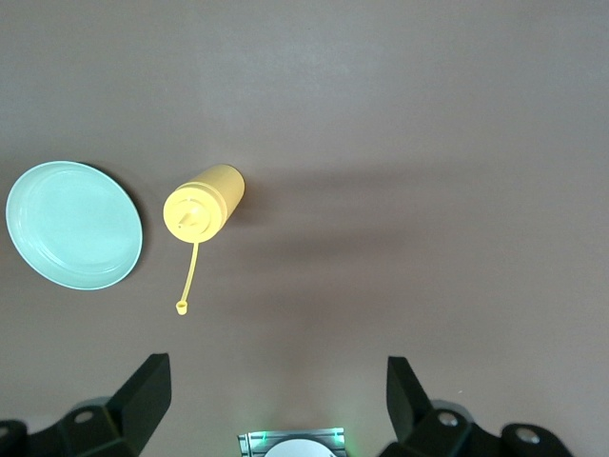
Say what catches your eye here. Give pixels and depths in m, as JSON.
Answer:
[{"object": "mustard bottle", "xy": [204, 206], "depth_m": 0.381}]

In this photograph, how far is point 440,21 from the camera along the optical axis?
47.1 cm

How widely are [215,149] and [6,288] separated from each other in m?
0.428

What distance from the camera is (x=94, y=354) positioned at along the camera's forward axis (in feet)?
2.100

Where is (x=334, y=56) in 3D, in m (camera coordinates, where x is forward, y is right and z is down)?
(0.487, 0.037, -0.230)

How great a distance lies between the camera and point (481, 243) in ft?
1.854

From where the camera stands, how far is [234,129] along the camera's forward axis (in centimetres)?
51.8

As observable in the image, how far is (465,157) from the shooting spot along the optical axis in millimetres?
525

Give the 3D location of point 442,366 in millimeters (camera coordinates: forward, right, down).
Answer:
(635, 236, 236)

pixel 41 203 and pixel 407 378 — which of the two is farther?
pixel 41 203

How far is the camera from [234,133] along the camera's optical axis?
0.520m

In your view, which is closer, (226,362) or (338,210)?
(338,210)

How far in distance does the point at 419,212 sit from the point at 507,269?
0.176 metres

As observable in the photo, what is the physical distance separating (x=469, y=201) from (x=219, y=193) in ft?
1.202

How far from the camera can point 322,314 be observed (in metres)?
0.607

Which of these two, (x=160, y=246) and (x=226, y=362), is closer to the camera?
(x=160, y=246)

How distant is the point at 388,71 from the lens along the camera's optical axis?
491mm

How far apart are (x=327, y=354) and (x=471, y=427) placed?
21.77 inches
